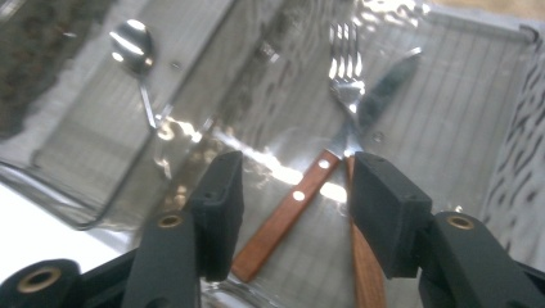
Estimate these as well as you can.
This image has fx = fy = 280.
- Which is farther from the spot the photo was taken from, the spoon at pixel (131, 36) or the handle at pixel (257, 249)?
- The spoon lies farther out.
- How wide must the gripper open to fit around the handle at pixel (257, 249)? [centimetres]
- Probably around 1.5 cm.
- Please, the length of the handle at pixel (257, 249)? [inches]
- Around 3.9 in long.
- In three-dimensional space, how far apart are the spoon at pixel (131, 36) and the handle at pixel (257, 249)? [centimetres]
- The distance is about 20.5 cm.
